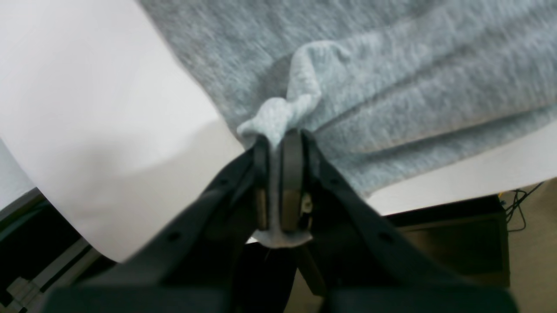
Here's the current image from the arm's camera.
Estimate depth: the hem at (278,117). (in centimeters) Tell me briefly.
The depth of the hem at (278,117) is 10.8 centimeters.
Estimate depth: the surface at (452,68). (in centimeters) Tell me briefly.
The depth of the surface at (452,68) is 11.3 centimeters.
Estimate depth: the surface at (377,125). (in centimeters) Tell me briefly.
The depth of the surface at (377,125) is 12.3 centimeters.
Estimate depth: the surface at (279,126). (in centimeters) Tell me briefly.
The depth of the surface at (279,126) is 10.6 centimeters.
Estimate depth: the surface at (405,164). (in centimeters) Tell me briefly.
The depth of the surface at (405,164) is 14.0 centimeters.
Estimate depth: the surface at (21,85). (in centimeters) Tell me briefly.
The depth of the surface at (21,85) is 20.5 centimeters.
